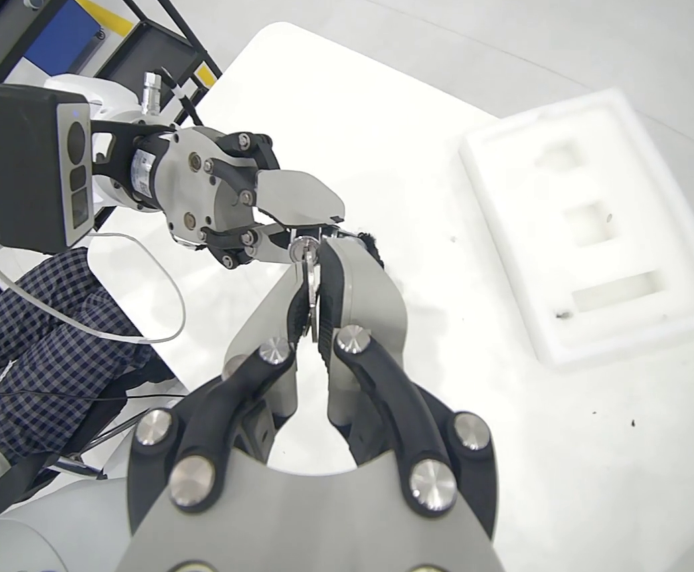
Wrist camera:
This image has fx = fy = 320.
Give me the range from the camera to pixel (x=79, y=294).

About 68.5 cm.

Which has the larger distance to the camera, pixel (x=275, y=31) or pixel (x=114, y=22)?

Pixel (x=114, y=22).

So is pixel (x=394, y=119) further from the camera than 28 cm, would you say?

Yes.

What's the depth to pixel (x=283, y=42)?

About 54.9 cm.

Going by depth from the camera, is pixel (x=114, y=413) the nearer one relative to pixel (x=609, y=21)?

Yes.

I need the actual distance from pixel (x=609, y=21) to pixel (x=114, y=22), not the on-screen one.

About 235.0 cm.

